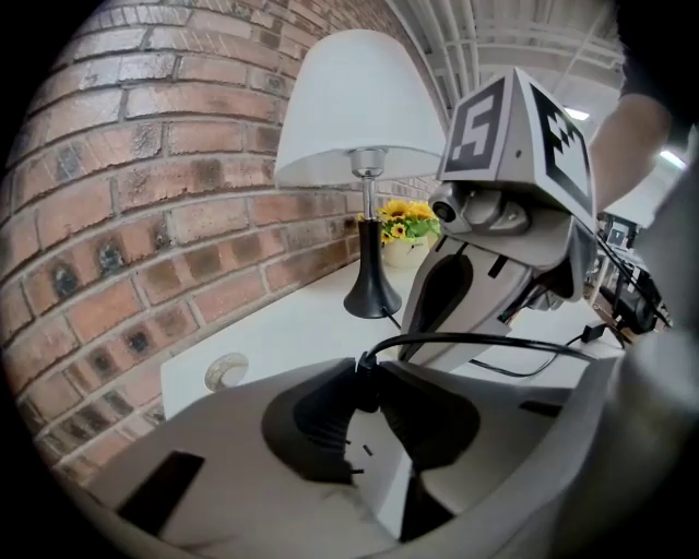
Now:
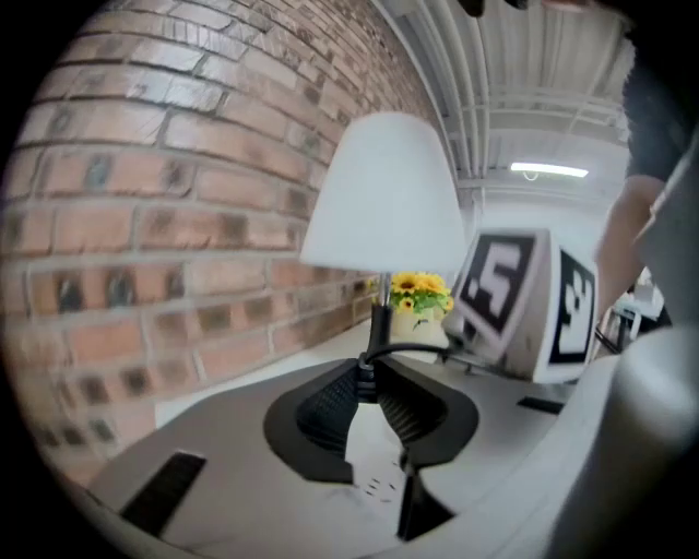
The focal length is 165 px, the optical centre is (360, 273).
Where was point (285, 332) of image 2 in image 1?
[278, 270]
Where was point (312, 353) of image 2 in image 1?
[310, 289]
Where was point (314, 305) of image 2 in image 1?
[303, 241]
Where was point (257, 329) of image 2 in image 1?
[248, 268]
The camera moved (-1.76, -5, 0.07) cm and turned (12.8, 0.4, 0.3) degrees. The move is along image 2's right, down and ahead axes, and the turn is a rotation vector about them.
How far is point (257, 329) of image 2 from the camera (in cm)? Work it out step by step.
Same point in image 1: (248, 268)
Lens distortion: too large to triangulate
Depth ≈ 23.2 cm
